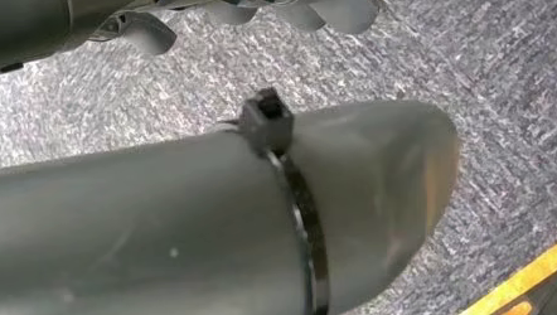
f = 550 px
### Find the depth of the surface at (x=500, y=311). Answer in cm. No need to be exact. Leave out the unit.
56

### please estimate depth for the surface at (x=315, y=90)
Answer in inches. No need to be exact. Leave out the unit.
26

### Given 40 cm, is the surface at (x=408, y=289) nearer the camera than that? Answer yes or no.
no

